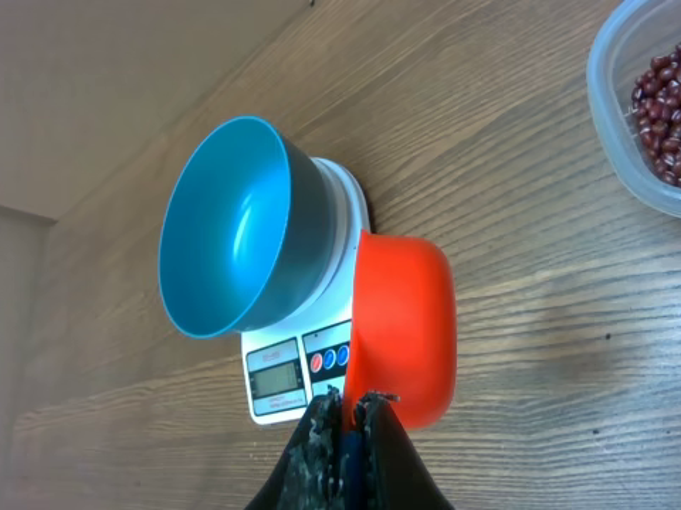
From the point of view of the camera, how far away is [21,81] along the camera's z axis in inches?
23.93

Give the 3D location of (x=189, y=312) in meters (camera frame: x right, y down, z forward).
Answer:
(-0.119, 0.046, 0.372)

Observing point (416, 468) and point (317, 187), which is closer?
point (416, 468)

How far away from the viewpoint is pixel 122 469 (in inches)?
22.45

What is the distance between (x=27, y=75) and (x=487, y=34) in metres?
0.571

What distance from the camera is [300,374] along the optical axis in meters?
0.373

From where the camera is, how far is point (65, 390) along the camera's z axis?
2.449 feet

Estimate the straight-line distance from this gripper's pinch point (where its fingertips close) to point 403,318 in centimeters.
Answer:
3.6

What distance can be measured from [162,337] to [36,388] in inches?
17.25

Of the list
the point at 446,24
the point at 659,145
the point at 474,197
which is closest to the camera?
the point at 659,145

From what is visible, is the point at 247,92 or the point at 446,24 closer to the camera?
the point at 446,24

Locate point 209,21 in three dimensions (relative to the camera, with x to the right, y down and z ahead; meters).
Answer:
(-0.152, -0.271, 0.539)

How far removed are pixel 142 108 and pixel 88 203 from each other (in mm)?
291

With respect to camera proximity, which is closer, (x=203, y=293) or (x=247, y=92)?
(x=203, y=293)

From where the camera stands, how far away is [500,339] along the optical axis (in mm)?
287

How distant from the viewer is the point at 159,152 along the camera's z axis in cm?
70.5

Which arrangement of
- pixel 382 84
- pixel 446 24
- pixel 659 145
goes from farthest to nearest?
pixel 382 84 > pixel 446 24 > pixel 659 145

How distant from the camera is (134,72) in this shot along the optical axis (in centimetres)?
60.6

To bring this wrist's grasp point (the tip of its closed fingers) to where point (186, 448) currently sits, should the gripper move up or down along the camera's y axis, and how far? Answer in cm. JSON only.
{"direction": "down", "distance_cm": 16.8}

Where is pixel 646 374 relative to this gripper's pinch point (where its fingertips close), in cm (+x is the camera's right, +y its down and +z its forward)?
(15.4, 2.8, 13.5)

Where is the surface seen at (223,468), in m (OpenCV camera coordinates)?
(-0.110, 0.203, 0.443)

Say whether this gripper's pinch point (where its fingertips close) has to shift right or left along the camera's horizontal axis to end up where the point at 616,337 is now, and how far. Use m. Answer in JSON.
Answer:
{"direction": "right", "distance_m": 0.145}

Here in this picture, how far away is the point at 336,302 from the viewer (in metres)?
0.357

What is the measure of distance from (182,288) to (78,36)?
366 mm

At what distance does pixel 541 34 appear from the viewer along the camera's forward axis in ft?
1.026

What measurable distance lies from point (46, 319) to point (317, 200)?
79.6 cm

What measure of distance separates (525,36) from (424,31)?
9.6cm
